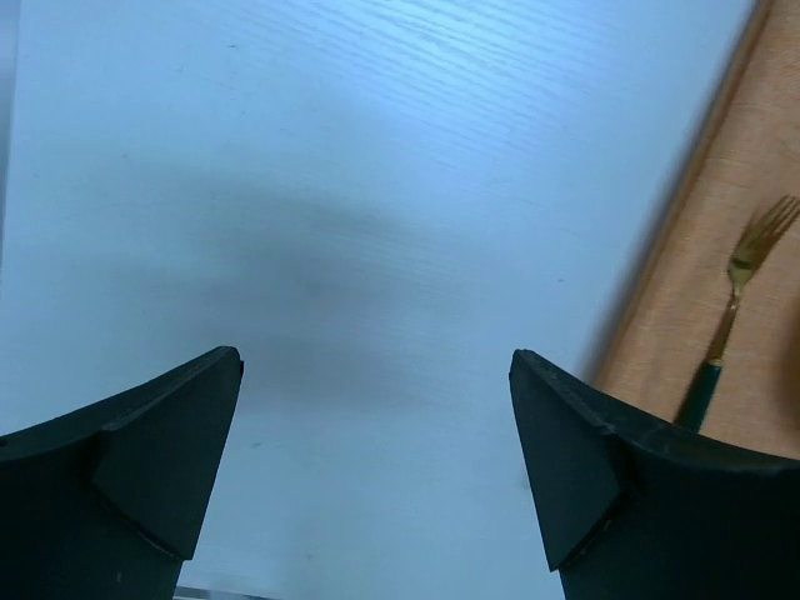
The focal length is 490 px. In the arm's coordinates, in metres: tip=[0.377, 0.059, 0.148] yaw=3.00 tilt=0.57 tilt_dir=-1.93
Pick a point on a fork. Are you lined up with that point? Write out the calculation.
Fork: at (731, 314)
Where the gripper would land: (351, 256)
Offset right in the image ≈ 0.241 m
Offset up in the image ≈ -0.044 m
Image right, in the arm's axes = (cos(yaw), sin(yaw)) = (cos(3.00), sin(3.00)) = (-0.990, 0.141)
Image up, in the arm's axes = (-sin(yaw), cos(yaw)) = (-0.141, -0.990)
Move = offset right × image right + offset up × image up = 0.241 × (-0.990, 0.141) + (-0.044) × (-0.141, -0.990) = (-0.232, 0.078) m
Goal = tip + move = (0.377, 0.059) + (-0.232, 0.078) = (0.145, 0.137) m
Distance to move = √((-0.232)² + 0.078²) = 0.245 m
Lined up (within 0.02 m)? 0.245 ≥ 0.02, so no
